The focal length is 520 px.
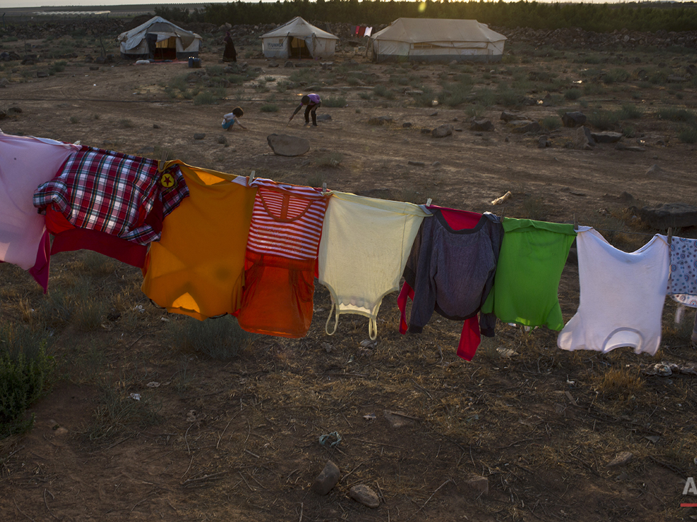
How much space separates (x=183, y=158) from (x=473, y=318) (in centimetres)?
989

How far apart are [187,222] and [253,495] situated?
197 centimetres

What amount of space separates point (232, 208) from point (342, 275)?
34.6 inches

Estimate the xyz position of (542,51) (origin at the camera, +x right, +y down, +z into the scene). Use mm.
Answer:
(14194, -15337, 38037)

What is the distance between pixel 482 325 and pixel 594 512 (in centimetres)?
151

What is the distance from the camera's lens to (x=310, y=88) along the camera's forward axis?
22640 millimetres

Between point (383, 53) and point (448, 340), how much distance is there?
3097cm

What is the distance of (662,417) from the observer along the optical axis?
14.9 feet

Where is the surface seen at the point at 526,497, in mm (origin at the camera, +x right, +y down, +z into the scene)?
(1276, 1696, 3724)

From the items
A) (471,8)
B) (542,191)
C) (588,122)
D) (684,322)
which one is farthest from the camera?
(471,8)

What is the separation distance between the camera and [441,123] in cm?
1652

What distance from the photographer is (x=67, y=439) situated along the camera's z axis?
396 cm

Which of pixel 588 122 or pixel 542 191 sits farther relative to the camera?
pixel 588 122

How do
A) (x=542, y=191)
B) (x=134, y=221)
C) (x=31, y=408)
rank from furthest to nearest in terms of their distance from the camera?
(x=542, y=191)
(x=31, y=408)
(x=134, y=221)

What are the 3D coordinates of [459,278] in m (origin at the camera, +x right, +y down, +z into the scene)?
(0.72, 0.12, 3.35)

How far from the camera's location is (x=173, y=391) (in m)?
4.63

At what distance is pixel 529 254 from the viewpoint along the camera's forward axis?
3343mm

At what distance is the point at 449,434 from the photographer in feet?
14.0

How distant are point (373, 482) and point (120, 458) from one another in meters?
1.90

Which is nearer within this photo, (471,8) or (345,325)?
(345,325)

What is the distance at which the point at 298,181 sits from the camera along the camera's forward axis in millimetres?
10574

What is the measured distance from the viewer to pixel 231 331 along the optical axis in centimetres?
529
